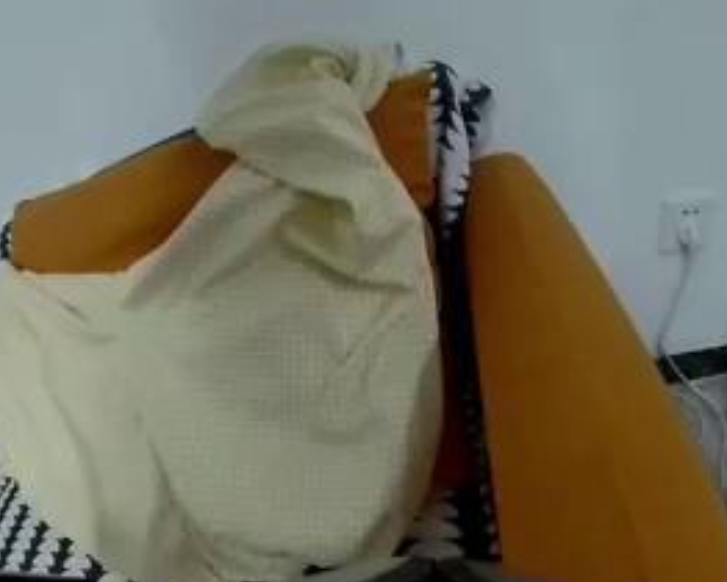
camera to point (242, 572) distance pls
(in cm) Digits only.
27.7
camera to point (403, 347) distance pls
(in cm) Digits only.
28.5
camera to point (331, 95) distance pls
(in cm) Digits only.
29.3
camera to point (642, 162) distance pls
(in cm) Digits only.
45.8
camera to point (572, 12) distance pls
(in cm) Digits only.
37.8
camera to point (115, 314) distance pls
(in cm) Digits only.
33.3
